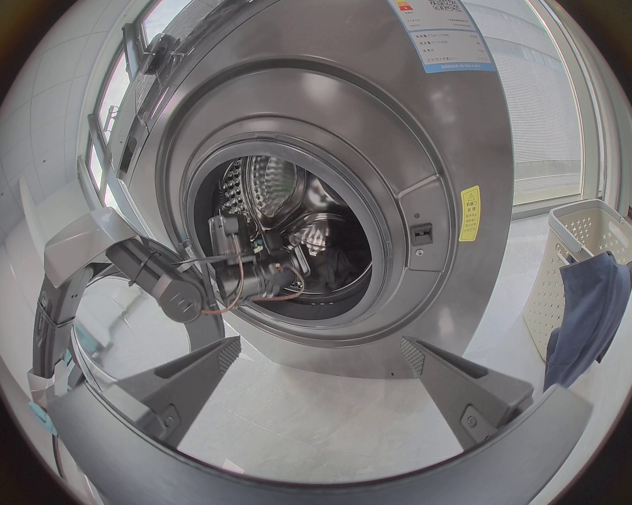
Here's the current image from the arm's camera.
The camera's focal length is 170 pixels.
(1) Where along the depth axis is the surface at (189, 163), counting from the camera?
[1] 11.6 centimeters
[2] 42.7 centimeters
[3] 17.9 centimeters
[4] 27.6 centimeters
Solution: 3
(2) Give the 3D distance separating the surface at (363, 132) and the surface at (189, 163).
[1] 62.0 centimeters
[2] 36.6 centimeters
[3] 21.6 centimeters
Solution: 3
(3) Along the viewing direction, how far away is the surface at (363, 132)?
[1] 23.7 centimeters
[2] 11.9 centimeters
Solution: 2
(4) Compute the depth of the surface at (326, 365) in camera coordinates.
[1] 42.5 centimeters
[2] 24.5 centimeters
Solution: 1
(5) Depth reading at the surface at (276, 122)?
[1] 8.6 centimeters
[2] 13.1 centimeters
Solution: 2
